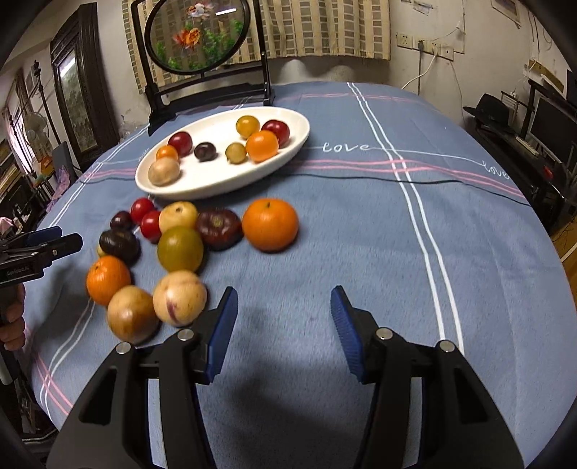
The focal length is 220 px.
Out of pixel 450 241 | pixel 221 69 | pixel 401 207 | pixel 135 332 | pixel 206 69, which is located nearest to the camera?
pixel 135 332

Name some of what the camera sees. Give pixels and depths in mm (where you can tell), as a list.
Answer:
- green-yellow fruit [180, 249]: 149 mm
- black stand [197, 36]
- white oval plate [216, 191]: 208 mm

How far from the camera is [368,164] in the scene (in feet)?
0.786

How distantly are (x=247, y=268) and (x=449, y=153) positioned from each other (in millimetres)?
311

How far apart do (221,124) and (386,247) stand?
355 millimetres

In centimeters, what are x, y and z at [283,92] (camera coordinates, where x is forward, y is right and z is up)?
(53.1, -0.5, 40.1)

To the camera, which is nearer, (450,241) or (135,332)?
(135,332)

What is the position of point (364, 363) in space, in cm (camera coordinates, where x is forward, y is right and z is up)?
(6.5, 2.8, -4.5)

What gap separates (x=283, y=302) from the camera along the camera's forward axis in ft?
0.473

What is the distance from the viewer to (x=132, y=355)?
0.190 feet

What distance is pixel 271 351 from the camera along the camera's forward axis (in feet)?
0.404

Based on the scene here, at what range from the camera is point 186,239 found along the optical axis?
0.153 meters

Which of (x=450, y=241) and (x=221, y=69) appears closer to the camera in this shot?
(x=450, y=241)

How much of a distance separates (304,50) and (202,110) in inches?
25.48

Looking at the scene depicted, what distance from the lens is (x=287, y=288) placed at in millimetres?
152

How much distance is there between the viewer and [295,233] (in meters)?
0.170

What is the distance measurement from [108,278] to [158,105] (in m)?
0.605

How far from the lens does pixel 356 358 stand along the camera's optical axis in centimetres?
7.1
